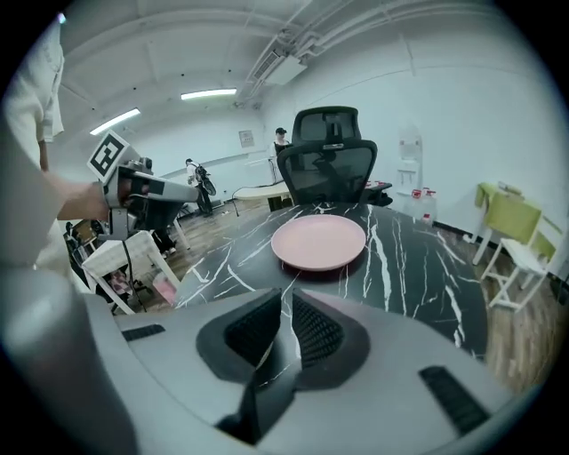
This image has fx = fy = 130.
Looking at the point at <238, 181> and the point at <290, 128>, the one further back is the point at <238, 181>.
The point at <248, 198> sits 3.4 feet from the camera.
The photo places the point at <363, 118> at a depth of 5.2 feet.
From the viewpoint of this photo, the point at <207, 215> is 11.6 feet away.
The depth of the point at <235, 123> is 11.9 feet.
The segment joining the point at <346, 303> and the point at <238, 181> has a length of 16.0 feet.
